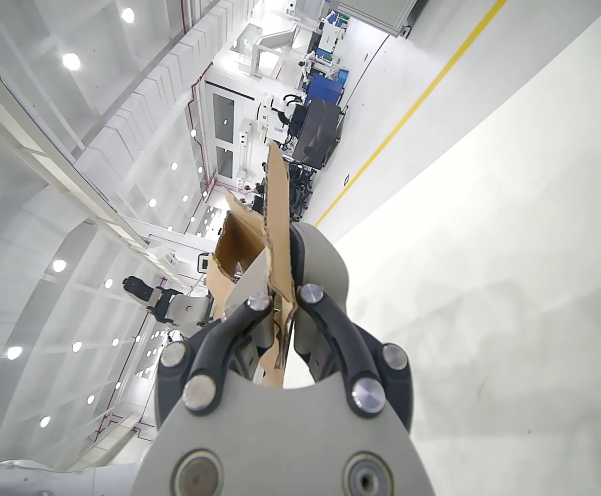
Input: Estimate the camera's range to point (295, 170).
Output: Its depth is about 332.7 centimetres.
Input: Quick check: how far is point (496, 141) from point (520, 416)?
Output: About 26.2 centimetres, straight-line.
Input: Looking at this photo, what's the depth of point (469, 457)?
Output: 16.2 centimetres.
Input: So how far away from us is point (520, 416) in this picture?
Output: Maybe 14.1 centimetres.
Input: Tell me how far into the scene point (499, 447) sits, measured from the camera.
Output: The depth is 14.5 centimetres.
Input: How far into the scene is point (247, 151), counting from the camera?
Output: Looks like 555.0 centimetres.
